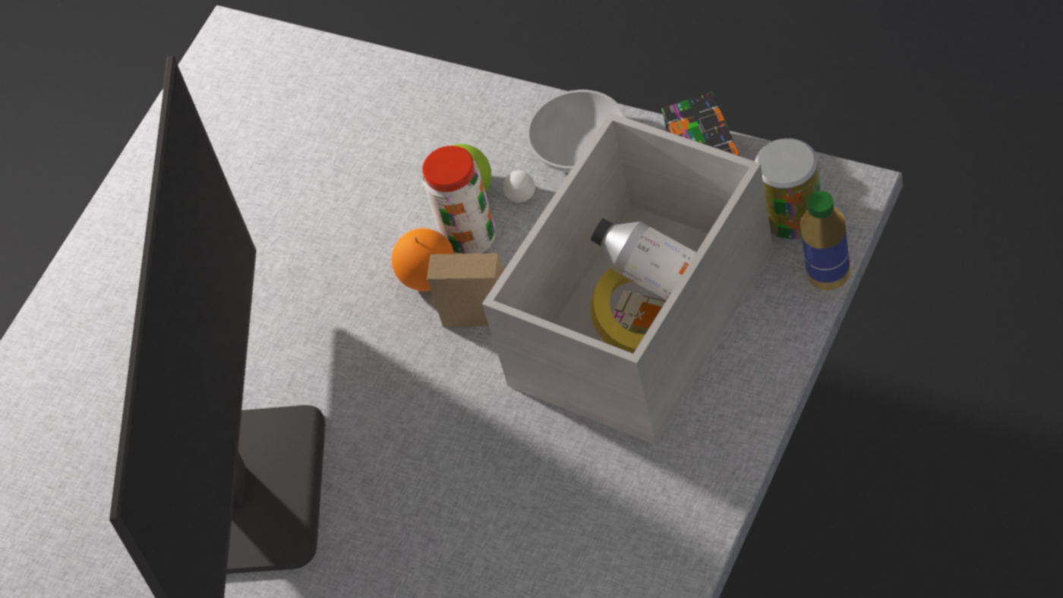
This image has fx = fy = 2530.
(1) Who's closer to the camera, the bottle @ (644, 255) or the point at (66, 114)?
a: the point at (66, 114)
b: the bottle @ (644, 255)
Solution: b
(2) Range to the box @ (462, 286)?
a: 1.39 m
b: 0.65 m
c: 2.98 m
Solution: c
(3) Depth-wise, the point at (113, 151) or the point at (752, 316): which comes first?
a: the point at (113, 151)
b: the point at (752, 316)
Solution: b
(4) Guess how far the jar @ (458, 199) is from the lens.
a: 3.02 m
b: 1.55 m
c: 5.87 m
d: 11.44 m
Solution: a
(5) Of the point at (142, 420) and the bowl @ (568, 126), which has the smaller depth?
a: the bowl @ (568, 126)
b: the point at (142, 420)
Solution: b
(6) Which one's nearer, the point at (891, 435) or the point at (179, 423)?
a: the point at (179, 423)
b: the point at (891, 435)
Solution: a
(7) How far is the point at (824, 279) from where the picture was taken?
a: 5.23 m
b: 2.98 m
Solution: b
